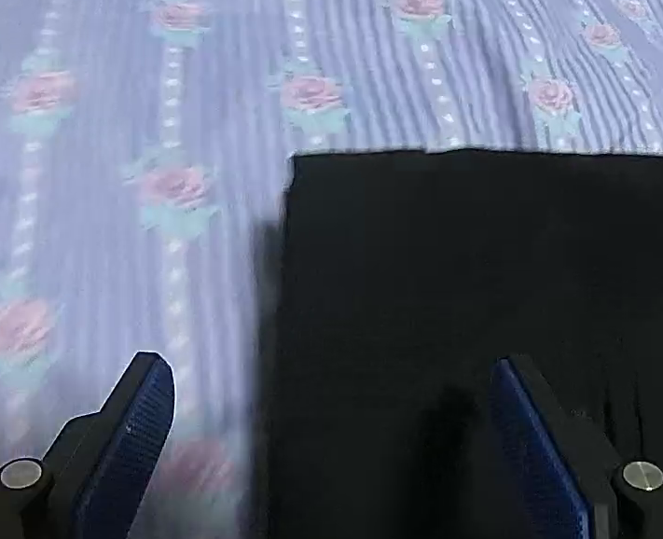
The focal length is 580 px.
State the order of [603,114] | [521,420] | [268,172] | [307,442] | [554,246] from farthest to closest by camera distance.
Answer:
1. [603,114]
2. [268,172]
3. [554,246]
4. [307,442]
5. [521,420]

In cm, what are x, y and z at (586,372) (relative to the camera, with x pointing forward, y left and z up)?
(15.2, -7.2, -3.0)

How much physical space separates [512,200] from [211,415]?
11.1cm

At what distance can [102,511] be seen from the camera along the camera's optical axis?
75mm

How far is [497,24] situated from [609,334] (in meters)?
0.17

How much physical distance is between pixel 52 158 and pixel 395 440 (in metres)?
0.15

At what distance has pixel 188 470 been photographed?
15.4 centimetres

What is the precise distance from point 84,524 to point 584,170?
0.581 feet

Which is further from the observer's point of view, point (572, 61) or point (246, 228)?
point (572, 61)

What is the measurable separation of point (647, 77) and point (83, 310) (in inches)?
11.77

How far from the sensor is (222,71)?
216 millimetres

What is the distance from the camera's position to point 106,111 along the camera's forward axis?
20.0 centimetres

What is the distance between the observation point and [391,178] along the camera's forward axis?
0.17 meters

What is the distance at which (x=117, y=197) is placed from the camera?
187 millimetres

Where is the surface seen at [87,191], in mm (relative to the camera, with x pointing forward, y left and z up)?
(185, 84, 26)

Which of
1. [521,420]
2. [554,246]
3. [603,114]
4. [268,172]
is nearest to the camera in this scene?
[521,420]

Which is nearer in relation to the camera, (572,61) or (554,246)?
(554,246)

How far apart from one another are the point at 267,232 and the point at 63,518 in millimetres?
134

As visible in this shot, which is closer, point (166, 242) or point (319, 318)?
point (319, 318)

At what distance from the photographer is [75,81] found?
0.20 m

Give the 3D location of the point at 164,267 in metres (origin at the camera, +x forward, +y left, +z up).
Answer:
(0.179, 0.053, 0.000)

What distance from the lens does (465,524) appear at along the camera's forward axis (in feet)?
0.42

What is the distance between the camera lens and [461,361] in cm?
14.8
